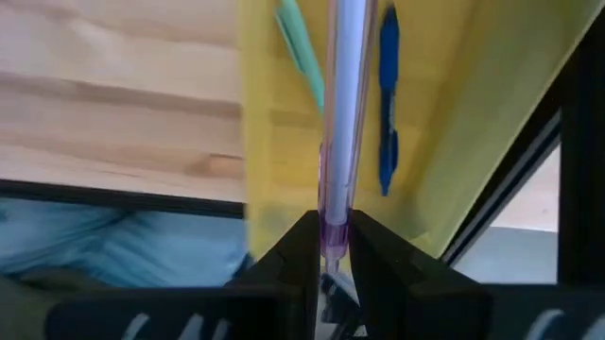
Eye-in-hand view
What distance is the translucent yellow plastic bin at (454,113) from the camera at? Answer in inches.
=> Relative to the camera, the translucent yellow plastic bin at (454,113) sits at a depth of 8.0 inches.
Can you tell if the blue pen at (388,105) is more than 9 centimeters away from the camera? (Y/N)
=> Y
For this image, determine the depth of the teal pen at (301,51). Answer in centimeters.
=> The teal pen at (301,51) lies at roughly 17.7 centimeters from the camera.
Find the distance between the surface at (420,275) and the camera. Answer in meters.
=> In camera coordinates, the surface at (420,275) has a depth of 0.062 meters.
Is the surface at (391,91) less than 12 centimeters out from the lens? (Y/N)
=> N
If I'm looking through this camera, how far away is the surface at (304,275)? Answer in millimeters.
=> From the lens, the surface at (304,275) is about 62 millimeters away.
